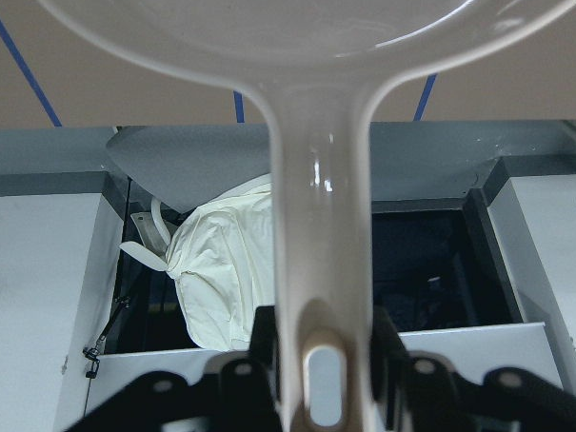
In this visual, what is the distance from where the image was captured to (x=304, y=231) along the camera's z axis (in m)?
0.14

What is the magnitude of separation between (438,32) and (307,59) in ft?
0.17

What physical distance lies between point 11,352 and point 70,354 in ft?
0.68

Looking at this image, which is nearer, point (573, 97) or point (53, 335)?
point (573, 97)

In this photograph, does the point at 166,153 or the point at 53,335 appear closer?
the point at 166,153

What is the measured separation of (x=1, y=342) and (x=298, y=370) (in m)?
1.91

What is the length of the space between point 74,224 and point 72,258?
6.46 inches

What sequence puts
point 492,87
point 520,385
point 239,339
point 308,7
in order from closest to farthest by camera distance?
point 520,385
point 308,7
point 492,87
point 239,339

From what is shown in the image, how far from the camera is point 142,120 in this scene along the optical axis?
22.68 inches

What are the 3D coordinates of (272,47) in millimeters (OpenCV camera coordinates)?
(-6, -70, 186)

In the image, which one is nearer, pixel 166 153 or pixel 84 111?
pixel 84 111

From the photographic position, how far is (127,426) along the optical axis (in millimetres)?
91

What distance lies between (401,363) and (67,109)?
0.56 metres

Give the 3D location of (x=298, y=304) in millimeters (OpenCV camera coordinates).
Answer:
(3, 29, 145)

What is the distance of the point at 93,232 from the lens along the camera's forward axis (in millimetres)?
1909

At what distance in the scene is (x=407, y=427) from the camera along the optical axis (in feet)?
0.30

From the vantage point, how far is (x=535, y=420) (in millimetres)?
92

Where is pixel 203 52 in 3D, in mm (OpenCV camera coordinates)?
(-35, -67, 182)

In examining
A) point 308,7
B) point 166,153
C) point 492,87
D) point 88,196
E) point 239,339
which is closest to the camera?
point 308,7

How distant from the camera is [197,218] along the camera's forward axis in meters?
1.54

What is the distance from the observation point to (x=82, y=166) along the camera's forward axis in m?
2.02

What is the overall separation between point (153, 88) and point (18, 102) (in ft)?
0.55

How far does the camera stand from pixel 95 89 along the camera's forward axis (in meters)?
0.53
